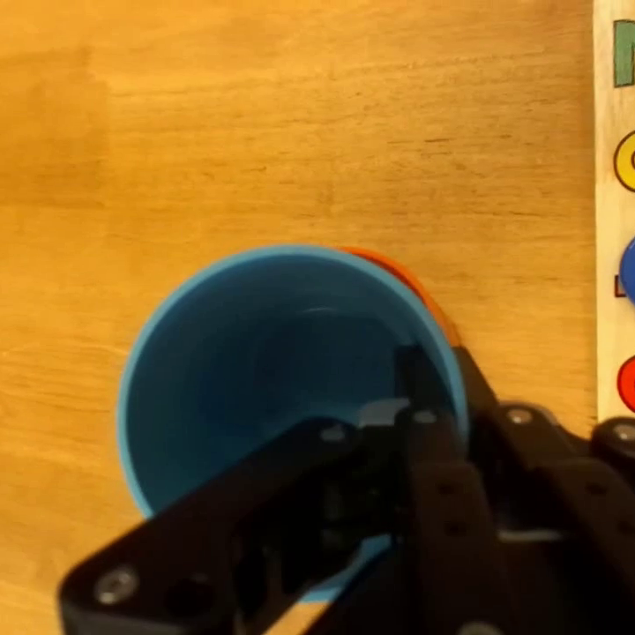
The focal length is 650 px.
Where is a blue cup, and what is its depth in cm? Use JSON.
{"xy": [263, 354], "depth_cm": 20.7}
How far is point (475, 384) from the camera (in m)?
0.15
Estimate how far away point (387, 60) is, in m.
0.31
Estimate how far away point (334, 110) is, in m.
0.32
